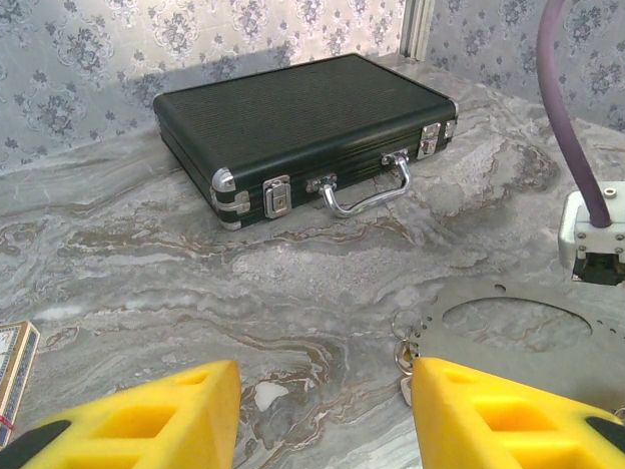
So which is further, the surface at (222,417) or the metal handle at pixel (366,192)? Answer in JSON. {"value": "metal handle at pixel (366,192)"}
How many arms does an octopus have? An octopus has eight arms.
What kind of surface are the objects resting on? A grey marble-patterned surface
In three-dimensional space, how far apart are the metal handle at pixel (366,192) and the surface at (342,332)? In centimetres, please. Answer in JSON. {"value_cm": 17.8}
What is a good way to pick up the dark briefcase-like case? By its silver handle, latches closed
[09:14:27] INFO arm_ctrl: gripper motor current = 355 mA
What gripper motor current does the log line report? The log reports a gripper motor current of 355 mA.
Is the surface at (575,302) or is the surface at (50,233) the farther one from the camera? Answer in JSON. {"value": "surface at (50,233)"}
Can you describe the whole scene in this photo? A dark hard case with silver corners, latches and a handle lies on a grey marbled surface in front of floral wallpaper. Two yellow gripper fingers reach in from the bottom edge. On the right are a flat grey plate with an oval cutout and a purple cable running into a pale device.
